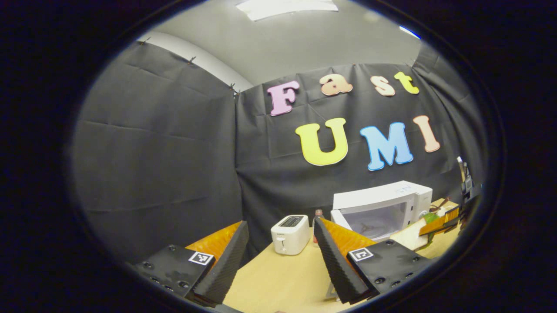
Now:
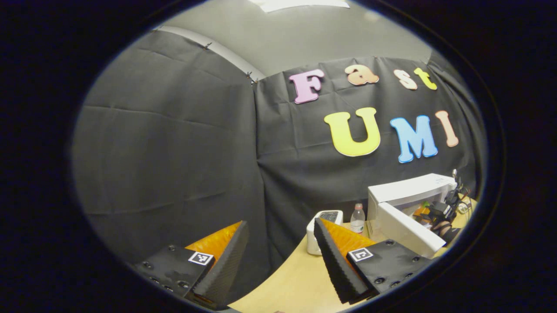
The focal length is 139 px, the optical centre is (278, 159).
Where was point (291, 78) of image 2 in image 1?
[269, 90]
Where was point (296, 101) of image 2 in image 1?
[272, 113]
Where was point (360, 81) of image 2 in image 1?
[332, 91]
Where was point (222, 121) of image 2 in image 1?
[203, 135]
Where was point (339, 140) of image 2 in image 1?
[308, 151]
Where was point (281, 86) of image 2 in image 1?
[260, 98]
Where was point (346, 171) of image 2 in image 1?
[315, 178]
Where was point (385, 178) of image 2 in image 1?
[354, 185]
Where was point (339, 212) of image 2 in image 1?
[304, 217]
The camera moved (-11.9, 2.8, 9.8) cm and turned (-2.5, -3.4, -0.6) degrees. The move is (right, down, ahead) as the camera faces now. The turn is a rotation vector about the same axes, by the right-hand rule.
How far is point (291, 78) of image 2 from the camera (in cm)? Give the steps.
Match in image 1: (269, 90)
Lens distortion: too large to triangulate
Estimated depth: about 102.7 cm
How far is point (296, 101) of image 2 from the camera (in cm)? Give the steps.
Match in image 1: (272, 113)
Lens distortion: too large to triangulate
Estimated depth: about 97.1 cm
